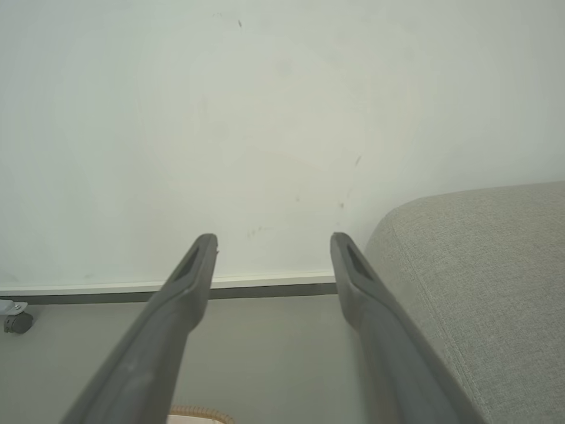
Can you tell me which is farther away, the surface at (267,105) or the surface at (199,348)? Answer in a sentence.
Seen from the camera, of the surface at (267,105) and the surface at (199,348) the further one is the surface at (199,348).
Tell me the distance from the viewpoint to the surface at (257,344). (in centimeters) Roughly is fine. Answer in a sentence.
The camera depth at the surface at (257,344) is 61 cm.
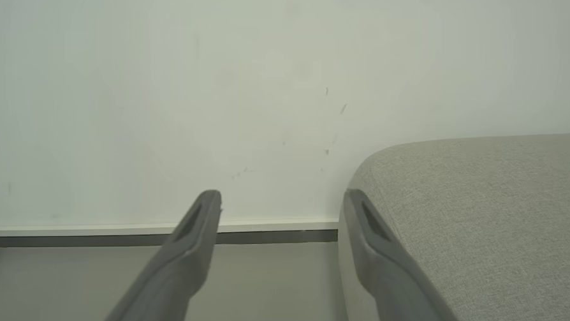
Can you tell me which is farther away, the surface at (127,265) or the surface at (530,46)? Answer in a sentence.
Seen from the camera, of the surface at (127,265) and the surface at (530,46) the further one is the surface at (127,265).
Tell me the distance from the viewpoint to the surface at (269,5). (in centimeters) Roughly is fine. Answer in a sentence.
The camera depth at the surface at (269,5) is 54 cm.
